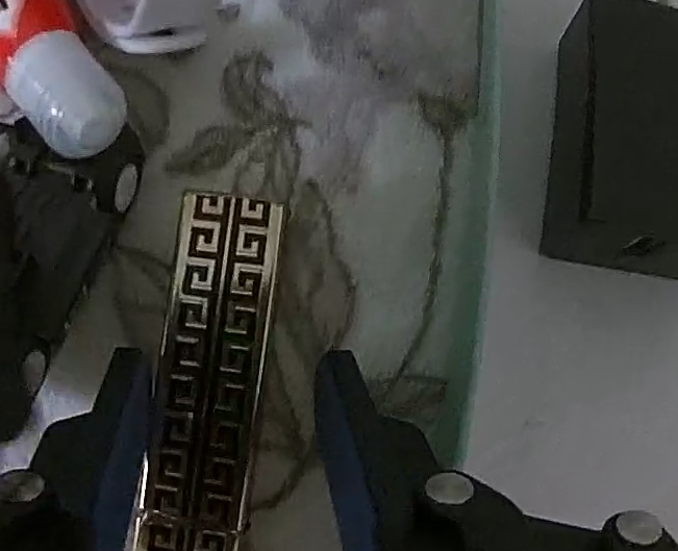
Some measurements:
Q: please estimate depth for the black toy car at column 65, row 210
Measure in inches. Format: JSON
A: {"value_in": 4.6}
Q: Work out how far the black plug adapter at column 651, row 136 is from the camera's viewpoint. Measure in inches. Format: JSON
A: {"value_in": 4.3}
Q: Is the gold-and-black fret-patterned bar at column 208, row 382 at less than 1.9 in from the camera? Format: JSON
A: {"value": false}
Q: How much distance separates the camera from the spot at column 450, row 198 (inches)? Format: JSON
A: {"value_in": 5.4}
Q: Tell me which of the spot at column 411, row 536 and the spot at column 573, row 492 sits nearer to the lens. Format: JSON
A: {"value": "spot at column 411, row 536"}
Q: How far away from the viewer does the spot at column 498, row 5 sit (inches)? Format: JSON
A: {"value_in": 4.7}
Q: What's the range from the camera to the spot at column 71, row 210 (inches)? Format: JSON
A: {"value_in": 4.6}
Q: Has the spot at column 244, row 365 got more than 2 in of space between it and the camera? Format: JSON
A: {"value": true}
